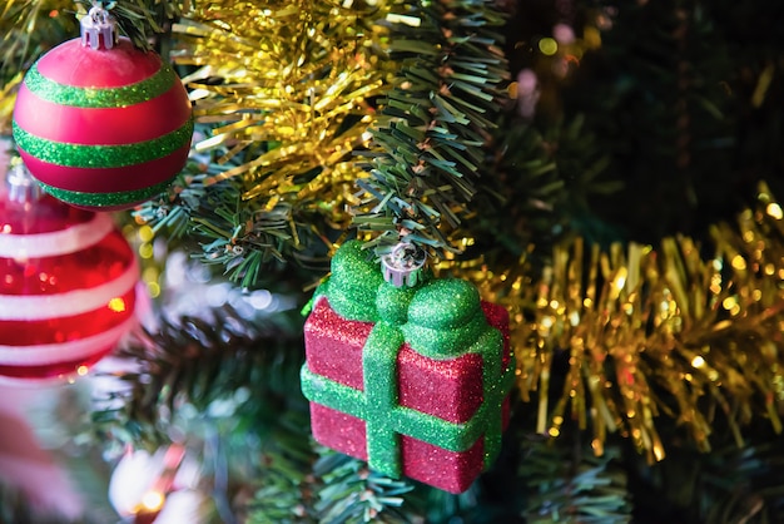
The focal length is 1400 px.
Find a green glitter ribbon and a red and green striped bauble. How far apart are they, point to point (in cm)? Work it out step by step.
Green glitter ribbon: pixel (428, 336), depth: about 43.1 cm
Red and green striped bauble: pixel (103, 124), depth: about 42.2 cm
Offset across the image: about 11.8 cm
Depth offset = 43.1 - 42.2 = 0.9 cm
Total distance = sqrt(offset across the image^2 + depth offset^2) = sqrt(11.8^2 + 0.9^2) = 11.8 cm
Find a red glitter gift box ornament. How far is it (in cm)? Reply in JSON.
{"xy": [406, 371], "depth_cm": 43.8}
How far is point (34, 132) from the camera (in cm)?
42.8
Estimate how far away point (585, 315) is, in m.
0.51
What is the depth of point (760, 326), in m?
0.50
